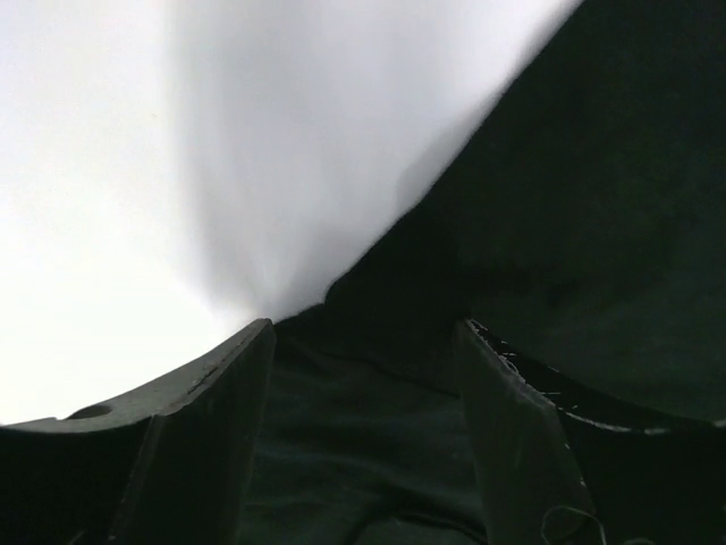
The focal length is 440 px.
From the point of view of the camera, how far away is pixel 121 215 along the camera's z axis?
0.490ft

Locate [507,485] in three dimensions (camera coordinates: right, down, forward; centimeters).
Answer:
(3.2, 4.5, 9.5)

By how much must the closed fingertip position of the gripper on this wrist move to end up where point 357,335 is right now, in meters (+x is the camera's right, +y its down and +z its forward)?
(0.000, 0.002, 0.007)

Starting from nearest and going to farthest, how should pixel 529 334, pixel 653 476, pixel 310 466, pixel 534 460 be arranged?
pixel 653 476 → pixel 534 460 → pixel 529 334 → pixel 310 466

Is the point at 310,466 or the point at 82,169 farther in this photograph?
the point at 310,466

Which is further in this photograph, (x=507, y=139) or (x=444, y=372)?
(x=444, y=372)

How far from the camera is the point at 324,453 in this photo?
0.592 ft

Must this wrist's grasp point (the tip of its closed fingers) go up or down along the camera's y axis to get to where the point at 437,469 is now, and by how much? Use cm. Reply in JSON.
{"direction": "down", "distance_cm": 6.0}

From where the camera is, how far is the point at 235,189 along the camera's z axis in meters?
0.142

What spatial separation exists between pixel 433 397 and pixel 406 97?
10.6cm

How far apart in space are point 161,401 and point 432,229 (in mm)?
93

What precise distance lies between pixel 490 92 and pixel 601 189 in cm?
4.5

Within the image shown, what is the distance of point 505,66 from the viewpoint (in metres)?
0.119

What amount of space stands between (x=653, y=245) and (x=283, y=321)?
12.5 centimetres

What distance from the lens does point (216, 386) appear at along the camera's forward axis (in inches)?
3.67

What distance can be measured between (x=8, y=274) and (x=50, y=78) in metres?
0.077

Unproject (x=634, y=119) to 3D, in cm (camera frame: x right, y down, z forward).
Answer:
(7.6, -4.5, 12.1)

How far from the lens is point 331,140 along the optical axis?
132mm

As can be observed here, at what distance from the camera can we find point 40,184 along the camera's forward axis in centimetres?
14.7

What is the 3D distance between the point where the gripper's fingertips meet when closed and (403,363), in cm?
2.3

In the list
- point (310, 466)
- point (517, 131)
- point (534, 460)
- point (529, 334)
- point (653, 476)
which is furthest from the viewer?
point (310, 466)

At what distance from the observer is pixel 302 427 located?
176 mm

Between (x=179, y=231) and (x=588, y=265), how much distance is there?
0.137 meters

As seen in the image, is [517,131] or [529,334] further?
[529,334]

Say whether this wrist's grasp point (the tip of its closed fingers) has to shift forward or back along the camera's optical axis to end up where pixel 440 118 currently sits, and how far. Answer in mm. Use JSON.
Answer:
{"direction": "back", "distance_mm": 23}

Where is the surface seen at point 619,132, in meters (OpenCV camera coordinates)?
(0.073, -0.042, 0.122)

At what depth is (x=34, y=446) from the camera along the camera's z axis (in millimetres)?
44
